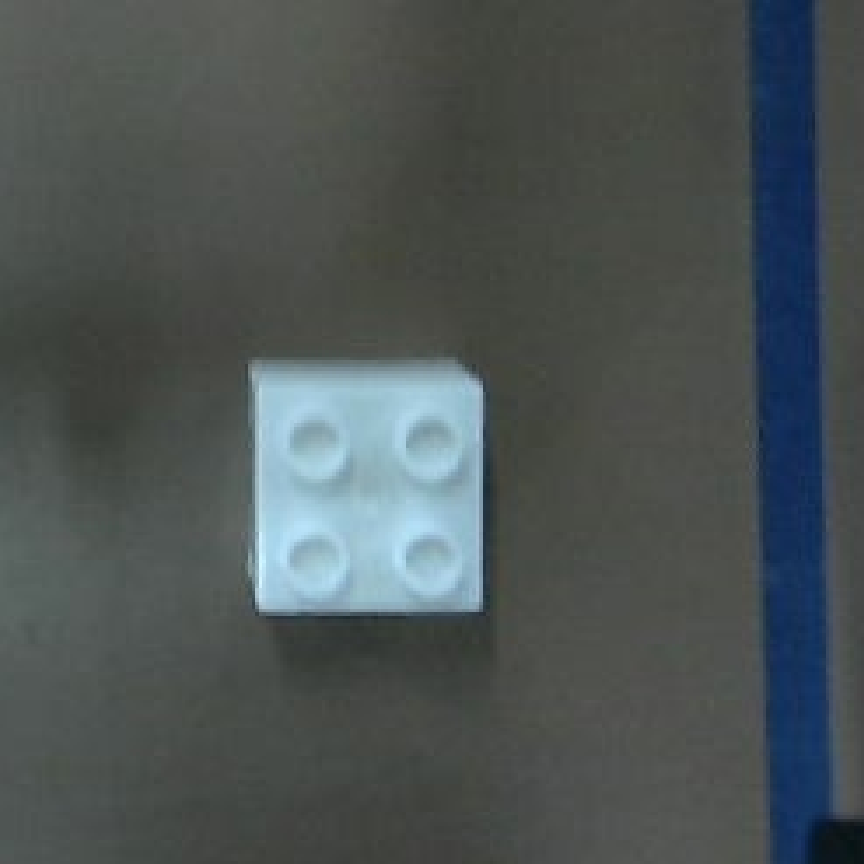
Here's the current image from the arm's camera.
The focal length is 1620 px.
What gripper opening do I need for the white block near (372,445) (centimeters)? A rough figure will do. 3 cm
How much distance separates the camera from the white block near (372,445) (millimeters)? 220 mm
